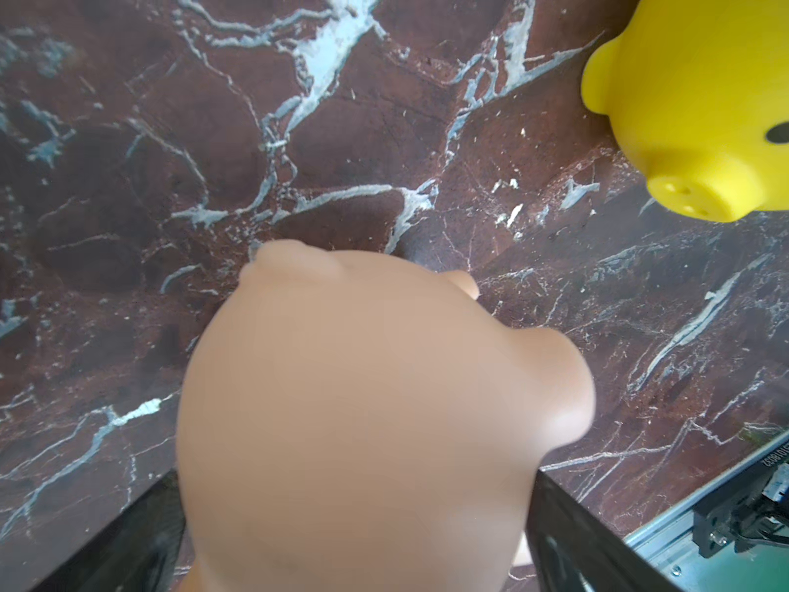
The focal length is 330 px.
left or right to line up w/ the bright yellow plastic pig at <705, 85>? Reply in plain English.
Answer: right
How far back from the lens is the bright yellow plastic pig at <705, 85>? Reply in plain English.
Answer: Its depth is about 0.108 meters.
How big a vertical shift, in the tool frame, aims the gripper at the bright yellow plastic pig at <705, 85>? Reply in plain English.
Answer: About 0.097 meters up.
